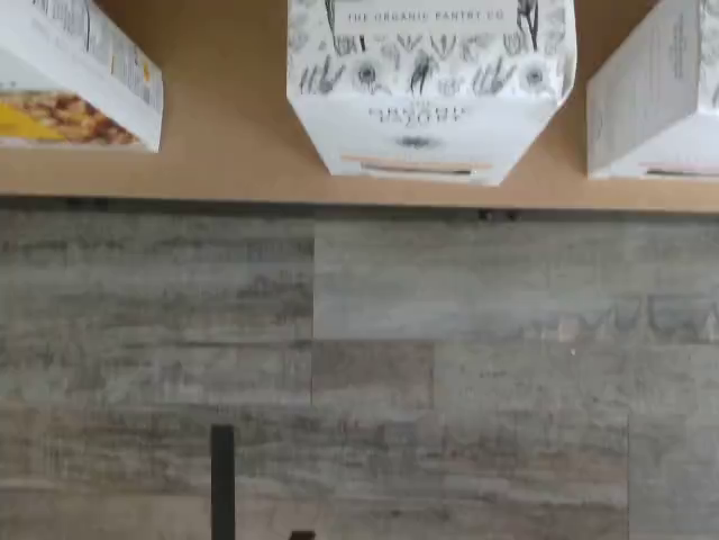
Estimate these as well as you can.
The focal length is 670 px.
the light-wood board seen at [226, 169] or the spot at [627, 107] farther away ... The light-wood board seen at [226, 169]
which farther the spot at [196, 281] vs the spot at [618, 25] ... The spot at [196, 281]
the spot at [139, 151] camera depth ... 481 millimeters
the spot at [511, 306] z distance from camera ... 537 millimeters
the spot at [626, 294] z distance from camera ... 532 millimeters
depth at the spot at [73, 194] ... 487 millimeters
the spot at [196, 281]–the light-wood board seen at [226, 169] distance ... 115 millimeters
